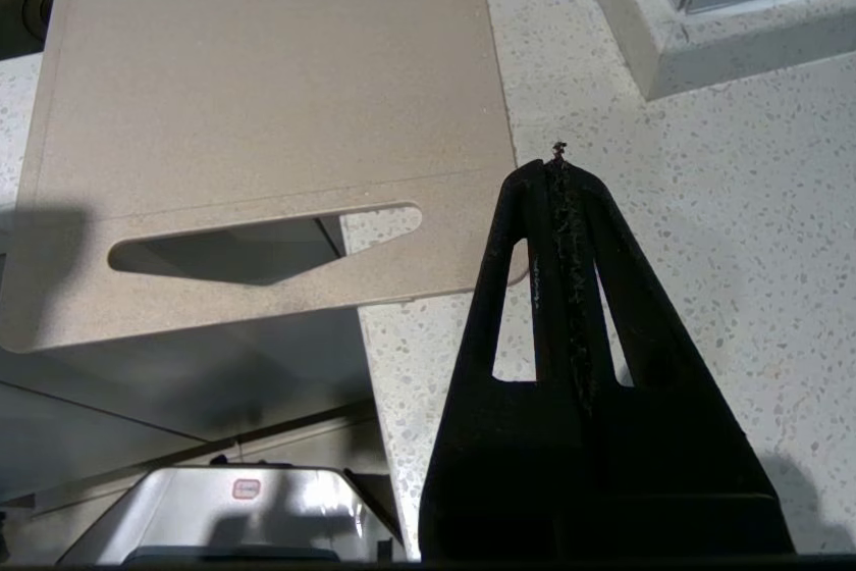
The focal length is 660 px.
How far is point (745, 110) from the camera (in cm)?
34.4
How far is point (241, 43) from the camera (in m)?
0.365
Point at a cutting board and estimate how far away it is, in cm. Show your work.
Pixel: (271, 78)
Edge pixels: (37, 94), (501, 94)
Size in pixels = 501 − 37 = 464 px
True size ≈ 25.2 cm
Distance = focal length × true size / size in pixels = 660 × 25.2 / 464 = 35.8 cm
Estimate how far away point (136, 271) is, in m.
0.326
